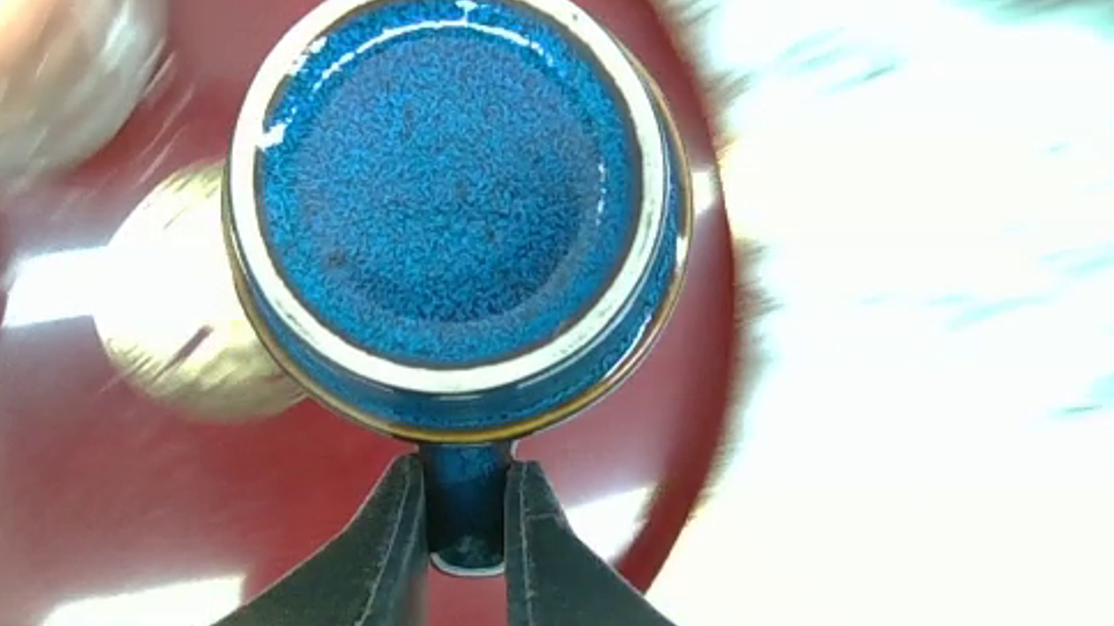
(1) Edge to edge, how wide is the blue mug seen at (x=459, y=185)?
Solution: approximately 5.4 cm
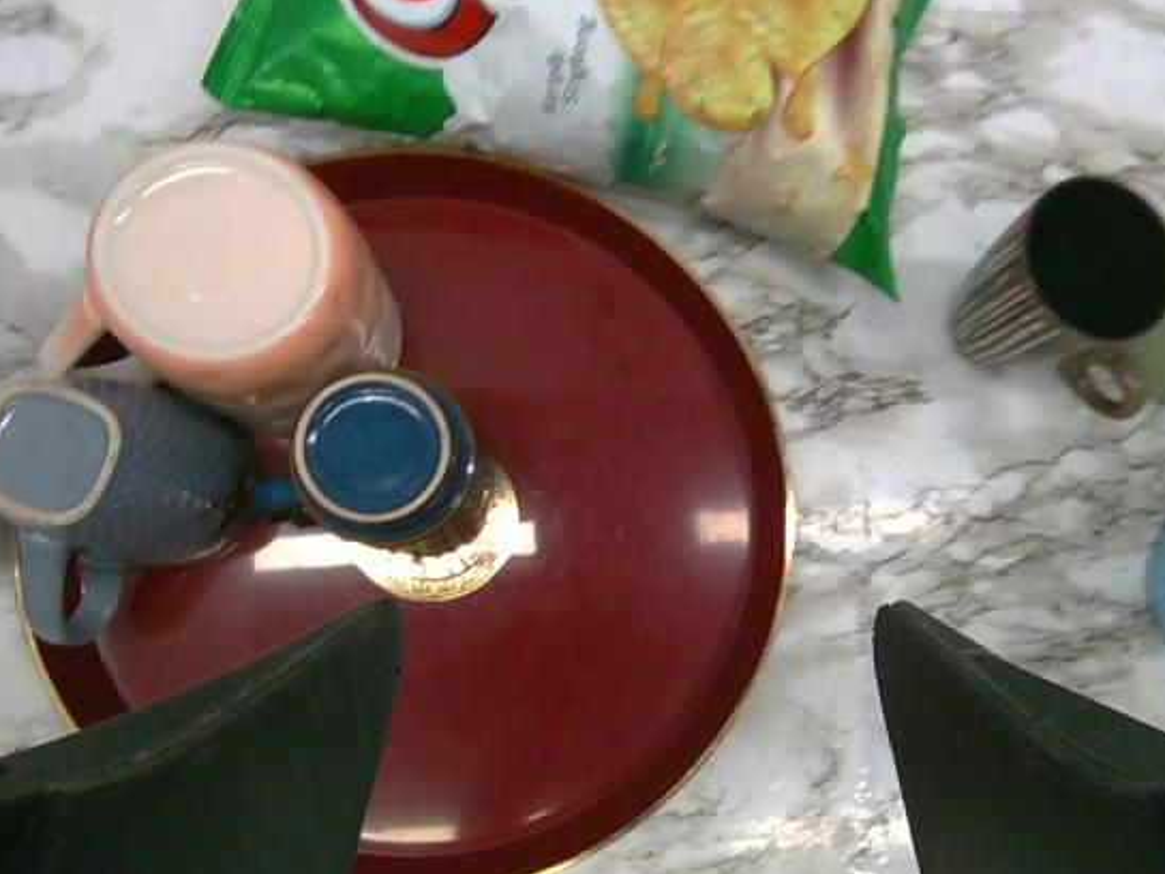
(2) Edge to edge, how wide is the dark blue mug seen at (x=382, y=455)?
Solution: approximately 5.8 cm
